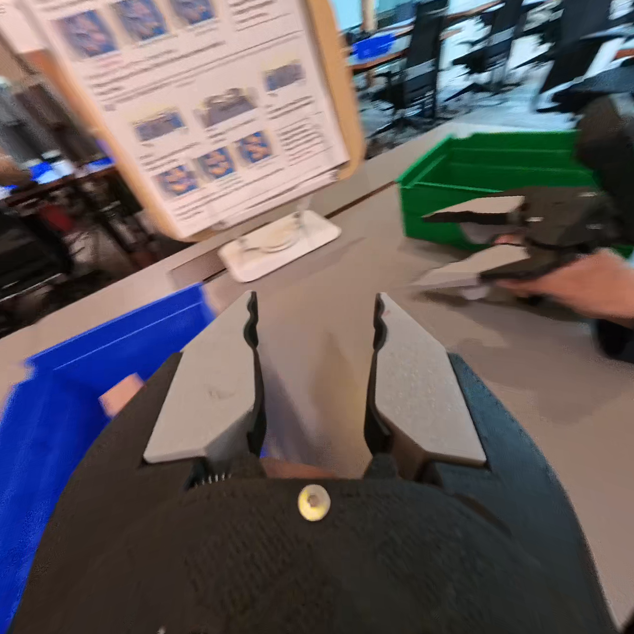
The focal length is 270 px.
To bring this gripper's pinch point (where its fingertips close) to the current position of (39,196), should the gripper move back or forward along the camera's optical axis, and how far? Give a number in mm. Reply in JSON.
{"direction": "forward", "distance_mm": 1458}

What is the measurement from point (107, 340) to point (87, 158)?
1.465 meters

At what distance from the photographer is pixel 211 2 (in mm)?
303

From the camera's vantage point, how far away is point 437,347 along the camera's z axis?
0.308 feet

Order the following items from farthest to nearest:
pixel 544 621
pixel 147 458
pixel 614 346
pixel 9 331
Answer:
pixel 9 331 > pixel 614 346 > pixel 147 458 > pixel 544 621

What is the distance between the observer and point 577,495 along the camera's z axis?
21.0 cm

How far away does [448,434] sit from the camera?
0.216 feet

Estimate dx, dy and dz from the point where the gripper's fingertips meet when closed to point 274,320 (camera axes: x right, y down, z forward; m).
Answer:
(-0.065, 0.019, 0.259)

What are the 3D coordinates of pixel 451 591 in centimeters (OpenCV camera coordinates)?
(2.0, 4.1, 4.0)

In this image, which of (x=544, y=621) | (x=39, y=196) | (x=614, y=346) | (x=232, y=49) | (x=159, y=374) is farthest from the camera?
(x=39, y=196)

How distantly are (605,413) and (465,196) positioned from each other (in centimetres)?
28.7

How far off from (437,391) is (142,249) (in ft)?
8.998

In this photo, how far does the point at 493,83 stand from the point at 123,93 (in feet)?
15.864

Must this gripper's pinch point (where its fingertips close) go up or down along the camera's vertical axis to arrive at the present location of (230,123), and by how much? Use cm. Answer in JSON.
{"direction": "up", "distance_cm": 24.1}

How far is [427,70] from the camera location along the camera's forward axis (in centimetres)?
252.8

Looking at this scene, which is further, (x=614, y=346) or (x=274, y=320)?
(x=274, y=320)

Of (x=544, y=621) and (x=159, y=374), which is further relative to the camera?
(x=159, y=374)

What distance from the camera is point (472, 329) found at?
1.076 ft

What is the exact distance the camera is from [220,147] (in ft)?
1.170

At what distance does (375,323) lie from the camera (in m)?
0.118

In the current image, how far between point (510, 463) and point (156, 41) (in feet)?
1.548

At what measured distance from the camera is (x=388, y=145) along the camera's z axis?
2.954m

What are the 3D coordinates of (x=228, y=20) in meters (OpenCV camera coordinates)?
(-0.104, -0.350, 0.315)

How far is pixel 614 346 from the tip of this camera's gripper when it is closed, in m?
0.337

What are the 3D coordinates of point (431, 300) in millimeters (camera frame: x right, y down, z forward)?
(160, -22, 373)

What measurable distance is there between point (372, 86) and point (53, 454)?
664.3 cm

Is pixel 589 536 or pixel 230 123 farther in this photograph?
pixel 230 123
